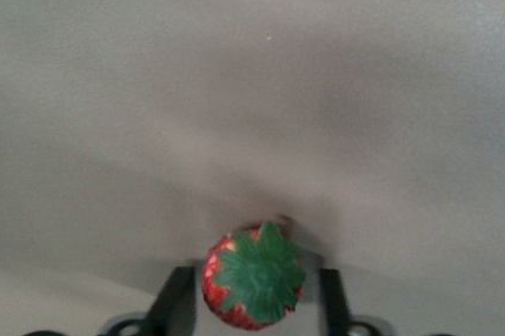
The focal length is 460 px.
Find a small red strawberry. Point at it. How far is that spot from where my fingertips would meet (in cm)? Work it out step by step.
Where the fingertips would meet: at (259, 294), depth ~ 16.4 cm
Small red strawberry: at (253, 274), depth ~ 13.2 cm
Ahead = object depth - fingertip depth = 13.2 - 16.4 = -3.2 cm
Right of the fingertips ~ 0.1 cm
Down from the fingertips ~ -1.7 cm
Total distance = sqrt(ahead**2 + right**2 + down**2) = sqrt((-3.2)**2 + 0.1**2 + (-1.7)**2) = 3.6 cm
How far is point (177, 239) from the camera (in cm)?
15.5
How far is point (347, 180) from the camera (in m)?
0.146
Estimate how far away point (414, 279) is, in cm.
15.8
